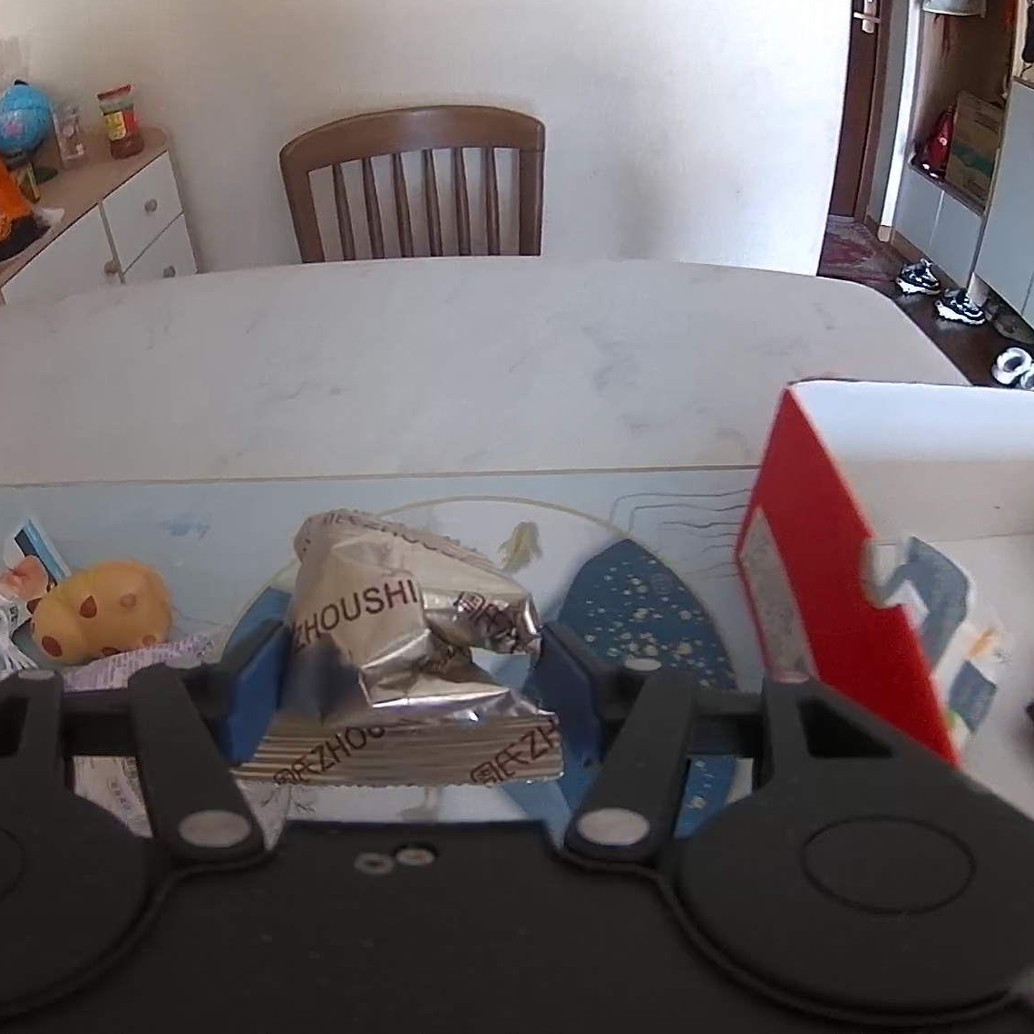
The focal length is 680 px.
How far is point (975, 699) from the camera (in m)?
0.22
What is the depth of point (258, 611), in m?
0.33
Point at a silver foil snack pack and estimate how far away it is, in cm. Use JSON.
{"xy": [388, 697], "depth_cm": 12.4}
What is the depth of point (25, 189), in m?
0.90
